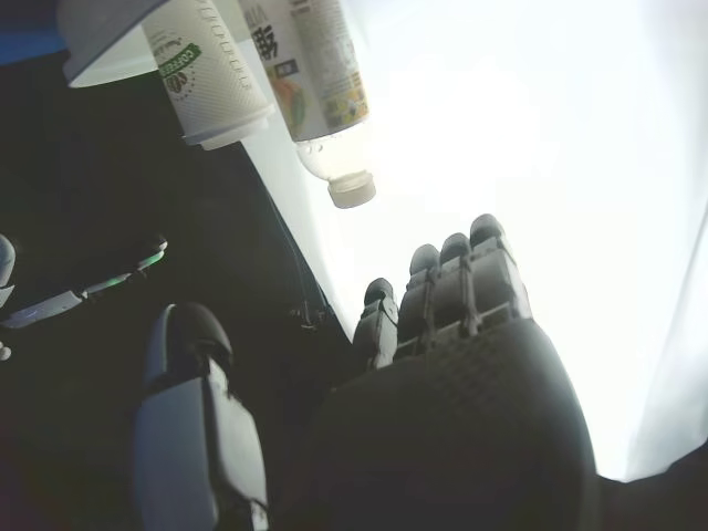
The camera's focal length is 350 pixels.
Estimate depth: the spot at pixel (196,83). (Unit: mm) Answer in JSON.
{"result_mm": 261}

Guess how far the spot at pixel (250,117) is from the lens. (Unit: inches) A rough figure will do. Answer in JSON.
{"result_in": 11}

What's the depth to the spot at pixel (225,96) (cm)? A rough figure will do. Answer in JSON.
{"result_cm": 27}

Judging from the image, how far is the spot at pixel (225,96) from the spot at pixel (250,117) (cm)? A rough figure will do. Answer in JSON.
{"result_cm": 2}

